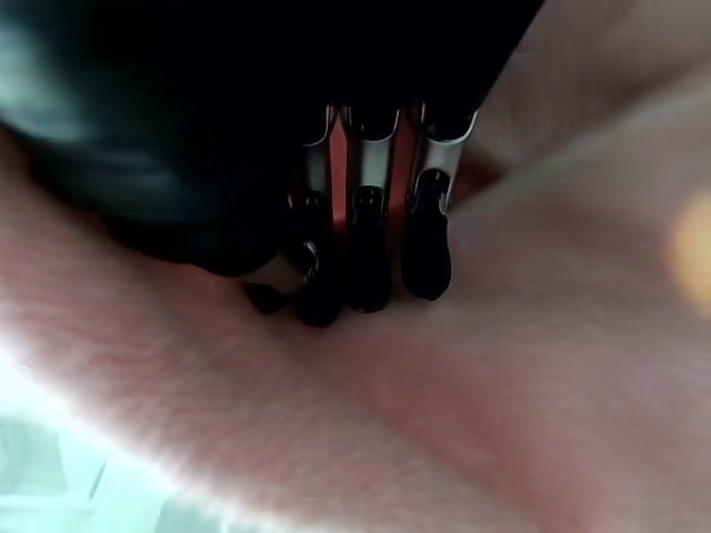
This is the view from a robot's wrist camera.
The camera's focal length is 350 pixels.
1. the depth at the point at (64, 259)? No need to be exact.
I'd estimate 3 inches.
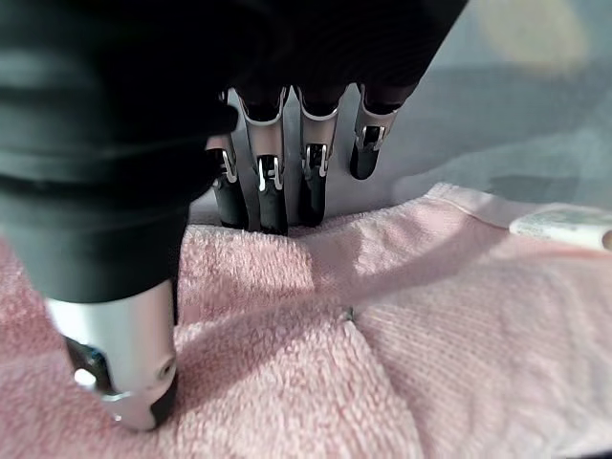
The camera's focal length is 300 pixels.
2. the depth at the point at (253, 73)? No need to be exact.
I'd estimate 3 inches.
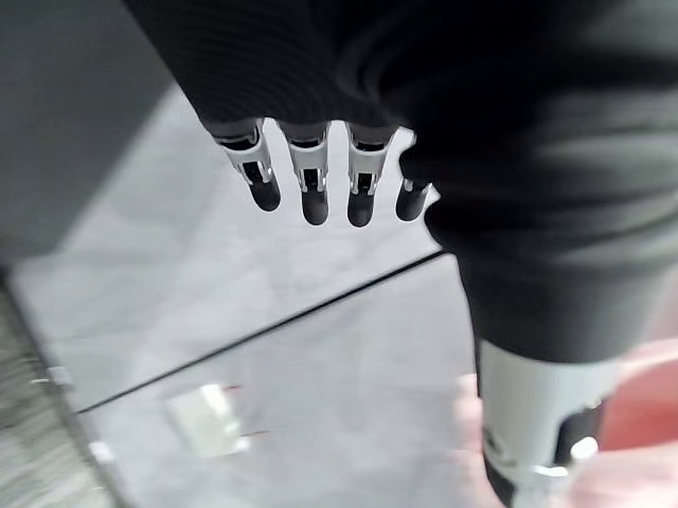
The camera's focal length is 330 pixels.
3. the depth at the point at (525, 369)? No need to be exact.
I'd estimate 3 inches.
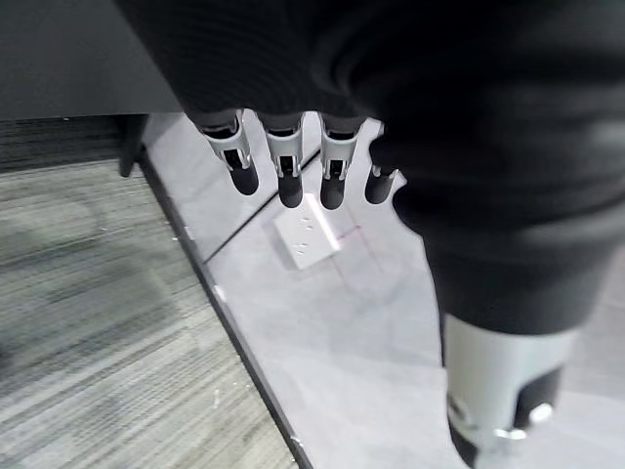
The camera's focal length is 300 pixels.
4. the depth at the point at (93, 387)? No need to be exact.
I'd estimate 19 inches.
